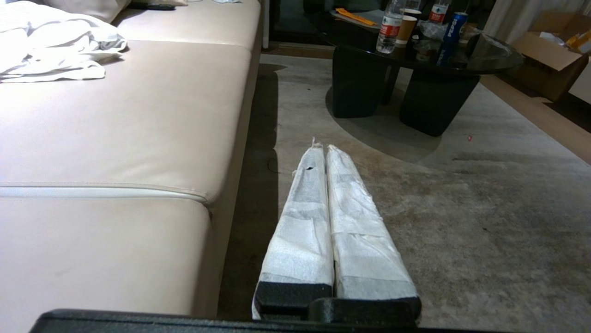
closest to cam between the spot at pixel x=302, y=47 and the spot at pixel x=171, y=166? Answer in a sentence.
=> Of the two, the spot at pixel x=302, y=47 and the spot at pixel x=171, y=166, the one nearest the camera is the spot at pixel x=171, y=166.
closest to cam between the spot at pixel x=351, y=140 and the spot at pixel x=203, y=295? Answer in a sentence.
=> Of the two, the spot at pixel x=351, y=140 and the spot at pixel x=203, y=295, the one nearest the camera is the spot at pixel x=203, y=295.
closest to cam between the spot at pixel x=192, y=22 and the spot at pixel x=450, y=142? Answer in a sentence.
=> Of the two, the spot at pixel x=192, y=22 and the spot at pixel x=450, y=142, the one nearest the camera is the spot at pixel x=192, y=22.
Is the separation between the spot at pixel x=63, y=122 and the camera under 20 cm? Yes or no?
=> no
How far apart, point to point, are the spot at pixel x=63, y=122 and the spot at pixel x=203, y=295? Answer in a sentence.
=> The segment joining the spot at pixel x=63, y=122 and the spot at pixel x=203, y=295 has a length of 42.1 cm.
